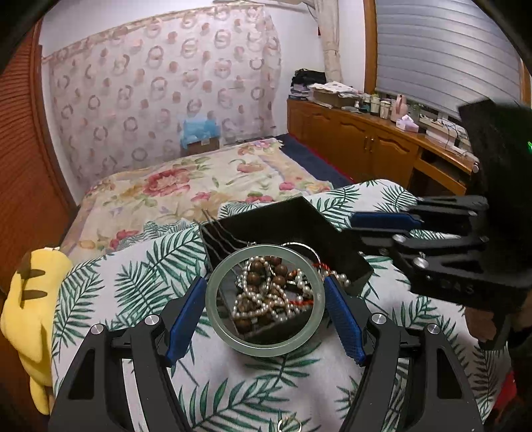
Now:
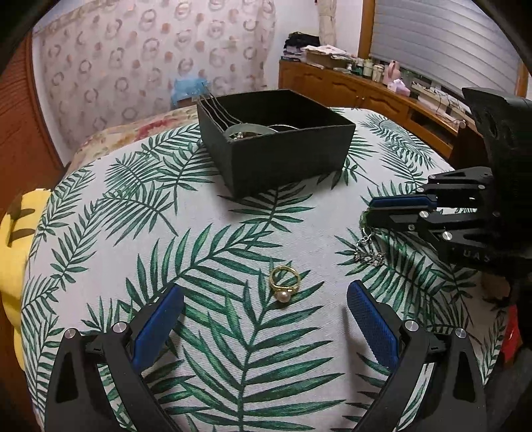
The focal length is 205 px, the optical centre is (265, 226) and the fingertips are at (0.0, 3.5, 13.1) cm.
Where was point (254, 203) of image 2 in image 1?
[265, 358]
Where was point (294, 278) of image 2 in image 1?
[297, 424]
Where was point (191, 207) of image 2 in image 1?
[207, 357]
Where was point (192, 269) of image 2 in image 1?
[215, 416]
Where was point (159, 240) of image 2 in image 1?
[183, 387]
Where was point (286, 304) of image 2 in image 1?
out of view
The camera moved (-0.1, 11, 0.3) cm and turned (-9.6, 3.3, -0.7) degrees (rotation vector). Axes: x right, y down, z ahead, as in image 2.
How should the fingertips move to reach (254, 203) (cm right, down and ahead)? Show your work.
In image 1: (265, 358)
Lens distortion: too large to triangulate
Depth ≈ 17.2 cm
Right of the camera = (x − centre x) × depth / focal length = (254 − 265) × 17.2 / 205 = -0.9 cm
Down from the camera = (y − centre y) × depth / focal length = (203 − 226) × 17.2 / 205 = -1.9 cm
From the fingertips = (right, down, depth) − fingertips = (-0.9, -1.9, 17.2) − (0.0, 3.5, 13.1) = (-0.9, -5.4, 4.1) cm
Is that point where the fingertips would close? no
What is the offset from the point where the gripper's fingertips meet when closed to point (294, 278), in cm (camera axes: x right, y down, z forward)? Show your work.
In image 1: (297, 424)
Lens distortion: too large to triangulate
Depth ≈ 13.1 cm
Right of the camera = (x − centre x) × depth / focal length = (294 − 265) × 13.1 / 205 = 1.9 cm
Down from the camera = (y − centre y) × depth / focal length = (278 − 226) × 13.1 / 205 = 3.3 cm
From the fingertips = (right, down, depth) − fingertips = (1.9, 3.3, 13.1) − (0.0, 3.5, 13.1) = (1.9, -0.2, 0.0) cm
Is that point where the fingertips would close? yes
